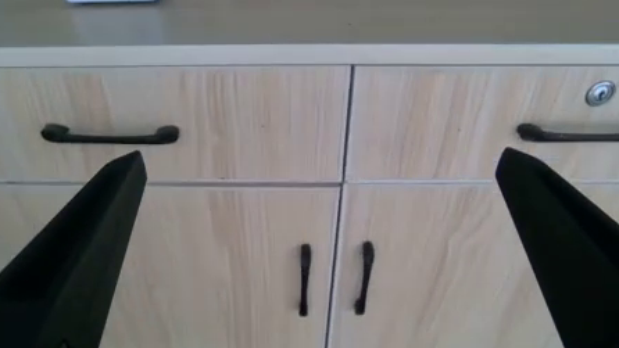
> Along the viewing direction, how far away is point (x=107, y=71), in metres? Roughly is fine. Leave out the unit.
0.38
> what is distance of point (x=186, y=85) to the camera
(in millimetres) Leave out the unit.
389
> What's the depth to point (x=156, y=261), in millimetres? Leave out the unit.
521
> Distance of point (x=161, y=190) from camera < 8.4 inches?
Nope.
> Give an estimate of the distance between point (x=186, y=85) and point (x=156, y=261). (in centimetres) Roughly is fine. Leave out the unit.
23
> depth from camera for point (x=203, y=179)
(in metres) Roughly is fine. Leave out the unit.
0.45
